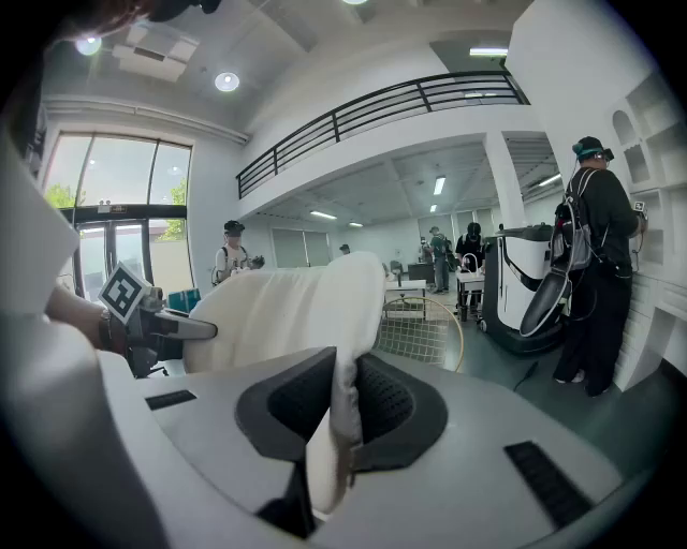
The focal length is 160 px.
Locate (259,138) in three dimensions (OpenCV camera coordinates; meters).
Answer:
(-2.273, -3.468, 3.294)

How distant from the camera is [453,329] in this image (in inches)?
66.22

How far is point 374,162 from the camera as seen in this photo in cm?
219.7

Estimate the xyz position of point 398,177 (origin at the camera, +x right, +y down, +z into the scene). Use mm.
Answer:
(1095, -1916, 3002)

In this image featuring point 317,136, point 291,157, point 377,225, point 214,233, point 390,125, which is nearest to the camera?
point 390,125

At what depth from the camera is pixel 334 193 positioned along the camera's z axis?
156.52 inches

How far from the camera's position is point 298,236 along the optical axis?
6.21 m

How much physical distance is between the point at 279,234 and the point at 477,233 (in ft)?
18.08

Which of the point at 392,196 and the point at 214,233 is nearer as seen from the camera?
the point at 214,233

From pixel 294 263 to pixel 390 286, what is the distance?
14.534 feet

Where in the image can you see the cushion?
(301,305)

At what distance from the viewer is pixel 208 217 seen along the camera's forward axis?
323.1cm

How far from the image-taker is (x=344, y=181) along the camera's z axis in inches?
130.19

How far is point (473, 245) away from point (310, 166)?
2.93 meters

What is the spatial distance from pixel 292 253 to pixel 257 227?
1.65 meters

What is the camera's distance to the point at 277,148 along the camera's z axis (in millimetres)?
3032

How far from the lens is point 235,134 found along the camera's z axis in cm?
319.9

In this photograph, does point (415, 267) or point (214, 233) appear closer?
point (214, 233)

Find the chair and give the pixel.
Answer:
(425,326)
